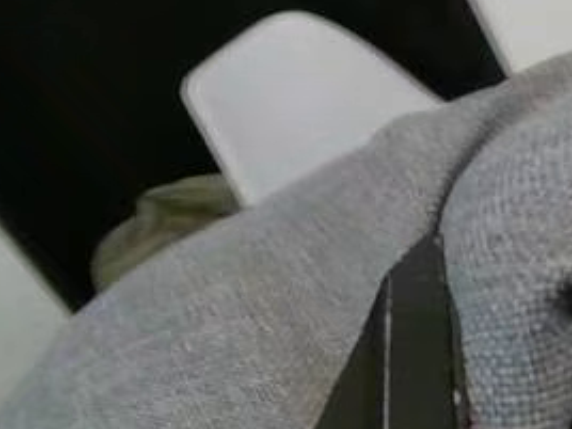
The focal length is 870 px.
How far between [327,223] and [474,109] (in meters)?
0.028

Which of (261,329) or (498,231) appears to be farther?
(261,329)

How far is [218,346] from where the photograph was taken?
11.8 centimetres

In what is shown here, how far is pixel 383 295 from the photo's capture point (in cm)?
8.5

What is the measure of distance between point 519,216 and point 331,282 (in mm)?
47

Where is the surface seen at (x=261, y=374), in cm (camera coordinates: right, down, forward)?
(-0.3, 2.0, 11.2)

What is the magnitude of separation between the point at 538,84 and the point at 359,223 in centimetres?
3.4

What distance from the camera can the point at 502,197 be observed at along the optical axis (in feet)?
0.270

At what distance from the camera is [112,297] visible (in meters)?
0.141

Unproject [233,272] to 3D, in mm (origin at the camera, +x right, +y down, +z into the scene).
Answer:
(-7, 8, 130)

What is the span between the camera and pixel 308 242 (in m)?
0.130

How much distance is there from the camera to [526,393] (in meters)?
0.072

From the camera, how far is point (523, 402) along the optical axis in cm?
7.2

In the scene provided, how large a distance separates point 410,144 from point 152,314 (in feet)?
0.149

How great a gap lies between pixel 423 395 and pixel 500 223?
0.058 ft

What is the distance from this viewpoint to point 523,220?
78 millimetres

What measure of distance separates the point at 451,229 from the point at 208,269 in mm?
54

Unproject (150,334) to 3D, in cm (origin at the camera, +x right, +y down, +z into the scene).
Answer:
(-1.8, 1.6, 12.4)

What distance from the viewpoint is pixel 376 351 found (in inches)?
3.10
